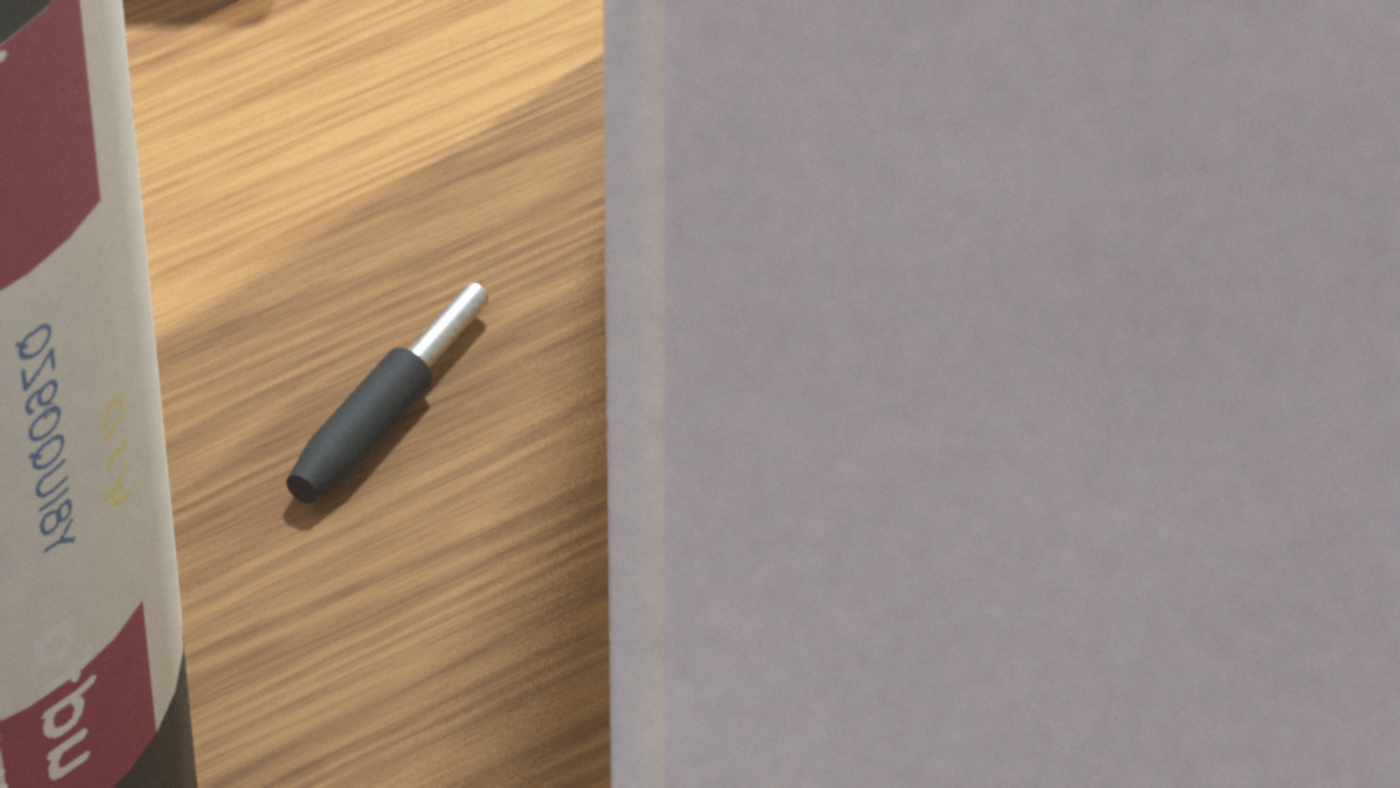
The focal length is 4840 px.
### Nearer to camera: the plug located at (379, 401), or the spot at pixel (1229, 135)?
the spot at pixel (1229, 135)

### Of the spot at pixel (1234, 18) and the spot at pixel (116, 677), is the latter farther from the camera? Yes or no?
yes

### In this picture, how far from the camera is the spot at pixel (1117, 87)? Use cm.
roughly 33.5 cm

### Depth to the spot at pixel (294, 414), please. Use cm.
roughly 65.3 cm

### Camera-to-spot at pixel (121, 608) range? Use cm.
roughly 53.5 cm

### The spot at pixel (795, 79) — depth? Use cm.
roughly 33.4 cm

